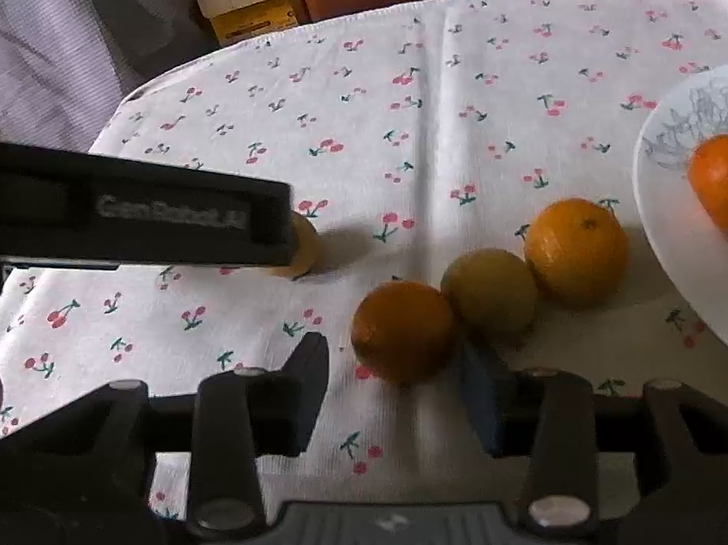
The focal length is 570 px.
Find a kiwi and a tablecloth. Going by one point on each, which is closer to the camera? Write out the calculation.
Kiwi: at (488, 293), depth ≈ 16.3 cm
Tablecloth: at (476, 66), depth ≈ 30.2 cm
Depths: 16.3 < 30.2
Answer: kiwi
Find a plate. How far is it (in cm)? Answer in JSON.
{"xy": [705, 310], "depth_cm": 14.2}
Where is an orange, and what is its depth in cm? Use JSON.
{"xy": [576, 250], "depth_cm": 16.3}
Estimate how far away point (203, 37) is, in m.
0.576
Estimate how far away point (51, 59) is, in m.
0.486
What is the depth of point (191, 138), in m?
0.325
